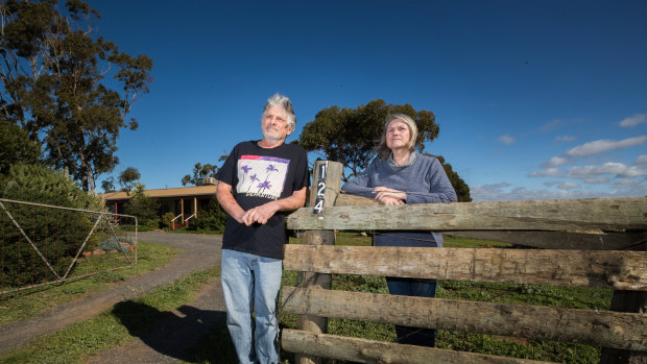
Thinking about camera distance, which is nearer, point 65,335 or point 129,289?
point 65,335

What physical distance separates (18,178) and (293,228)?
11902 millimetres

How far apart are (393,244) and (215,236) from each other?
19.8 meters

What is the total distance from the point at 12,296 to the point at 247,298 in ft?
21.6

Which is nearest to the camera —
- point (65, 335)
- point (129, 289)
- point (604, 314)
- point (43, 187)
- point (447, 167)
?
point (604, 314)

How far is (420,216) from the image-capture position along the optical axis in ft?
7.35

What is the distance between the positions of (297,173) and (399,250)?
1.04 metres

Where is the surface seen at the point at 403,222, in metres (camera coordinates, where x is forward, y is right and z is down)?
(2.29, 0.59, 0.30)

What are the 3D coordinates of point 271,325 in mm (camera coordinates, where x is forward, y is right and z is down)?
(2412, -403, 1124)

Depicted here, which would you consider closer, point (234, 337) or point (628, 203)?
point (628, 203)

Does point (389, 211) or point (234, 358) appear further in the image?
point (234, 358)

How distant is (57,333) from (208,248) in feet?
32.4

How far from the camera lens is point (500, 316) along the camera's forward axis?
1.98 metres

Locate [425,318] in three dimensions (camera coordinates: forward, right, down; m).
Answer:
(2.11, 0.70, 0.93)

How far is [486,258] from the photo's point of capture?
2027 millimetres

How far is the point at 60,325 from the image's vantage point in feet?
14.8

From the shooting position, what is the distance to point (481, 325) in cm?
201

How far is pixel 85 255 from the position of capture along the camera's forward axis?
34.3ft

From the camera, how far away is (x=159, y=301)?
5.50 metres

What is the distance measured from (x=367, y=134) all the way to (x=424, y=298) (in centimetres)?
2465

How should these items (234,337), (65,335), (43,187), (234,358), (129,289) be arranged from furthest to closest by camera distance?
(43,187), (129,289), (65,335), (234,358), (234,337)

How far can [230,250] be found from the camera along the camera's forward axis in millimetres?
2463

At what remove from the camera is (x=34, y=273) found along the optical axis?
675 cm
